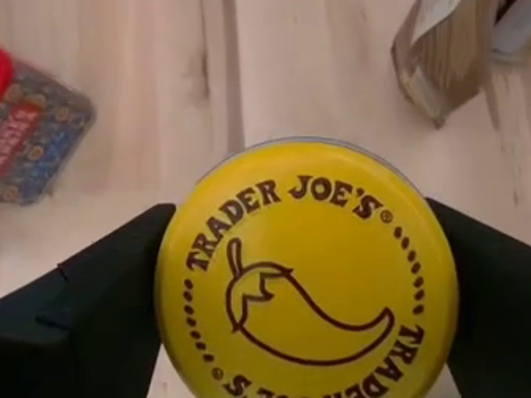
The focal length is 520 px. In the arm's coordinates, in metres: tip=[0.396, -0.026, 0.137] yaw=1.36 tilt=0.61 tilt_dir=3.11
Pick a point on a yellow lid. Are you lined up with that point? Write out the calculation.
Yellow lid: pixel (305, 278)
Going straight down, the gripper lands at: (297, 229)
Gap right in the picture: about 0.002 m
Gap up in the picture: about -0.010 m
Picture right, in the arm's axes = (cos(yaw), sin(yaw)) = (cos(1.36), sin(1.36)) = (0.209, 0.978)
Picture up, in the arm's axes = (-sin(yaw), cos(yaw)) = (-0.978, 0.209)
Move = gap right * picture right + gap up * picture up = 0.002 * (0.209, 0.978) + (-0.010) * (-0.978, 0.209) = (0.010, 0.000) m
Target = tip + move = (0.396, -0.026) + (0.010, 0.000) = (0.406, -0.026) m
Distance to move = sqrt(0.010^2 + 0.000^2) = 0.010 m
Lined up (within 0.02 m)? 0.010 < 0.02, so yes
